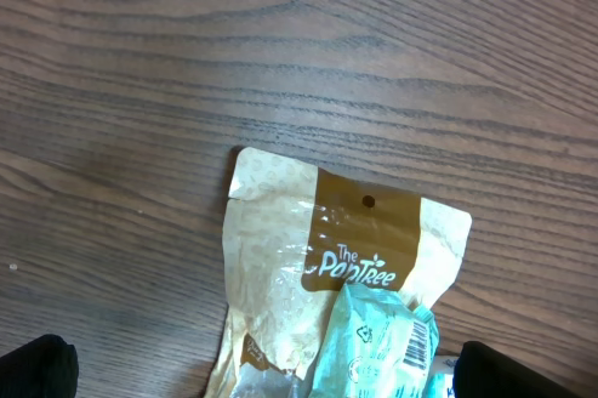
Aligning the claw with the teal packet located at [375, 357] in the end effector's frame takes 5.8 cm right and 7.9 cm down.
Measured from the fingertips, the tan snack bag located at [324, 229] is 11.4 cm away.
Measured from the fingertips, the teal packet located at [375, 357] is 12.5 cm away.
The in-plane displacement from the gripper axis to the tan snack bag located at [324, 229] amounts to 3.2 cm right and 2.1 cm down.
